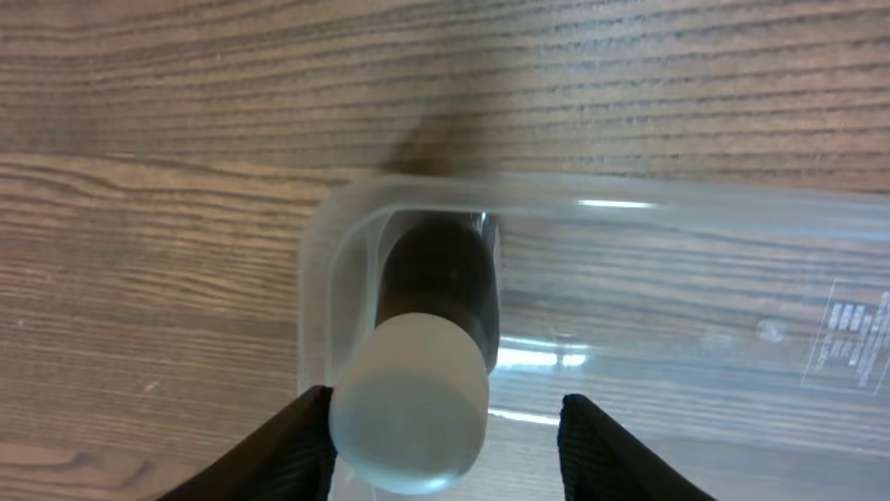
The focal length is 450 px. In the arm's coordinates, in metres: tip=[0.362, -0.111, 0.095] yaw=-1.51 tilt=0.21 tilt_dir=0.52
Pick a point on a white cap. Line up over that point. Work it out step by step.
White cap: at (417, 397)
Spot straight below the gripper: (442, 411)
Offset right in the picture ~ -0.003 m
Offset up in the picture ~ 0.014 m
Picture right, in the arm's axes = (cos(yaw), sin(yaw)) = (cos(-1.51), sin(-1.51)) = (0.061, -0.998)
Picture up, in the arm's axes = (-sin(yaw), cos(yaw)) = (0.998, 0.061)
Move = offset right * picture right + offset up * picture up = -0.003 * (0.061, -0.998) + 0.014 * (0.998, 0.061) = (0.014, 0.004) m
New position = tip + move = (0.362, -0.111) + (0.014, 0.004) = (0.376, -0.107) m
Distance to move = sqrt(0.014**2 + 0.004**2) = 0.015 m
Lined up before moving (within 0.02 m)? 0.015 < 0.02, so yes
